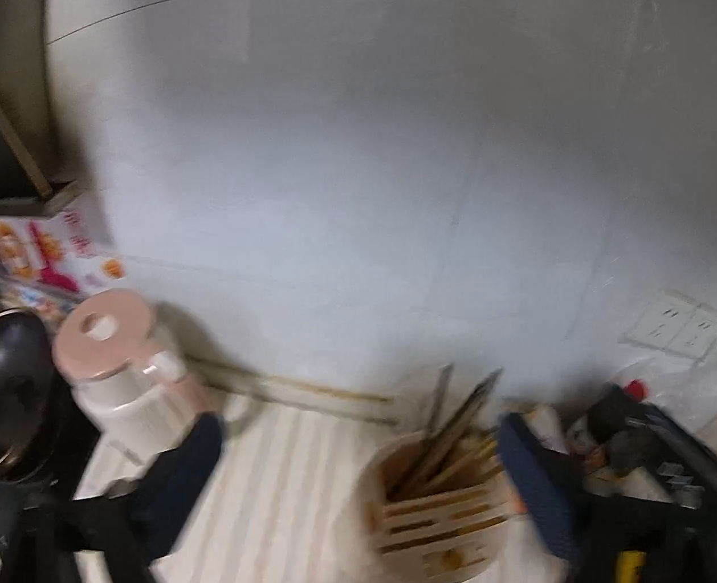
Work out how far the striped counter near [286, 497] is from the camera's viewpoint.
Options: 39.9 cm | 26.9 cm
39.9 cm
The pink jug near [127, 372] is how far from the camera?
Options: 27.6 cm | 5.1 cm | 15.7 cm | 8.9 cm
27.6 cm
Is the gap between the camera and the point at [166, 376] smaller than 40 cm?
Options: No | Yes
Yes
Tell me whether the point at [574, 132] is closer to the camera than the point at [114, 364].
Options: No | Yes
Yes
For this image, determine the depth of the point at [399, 129].
Options: 12.3 cm | 24.6 cm
24.6 cm
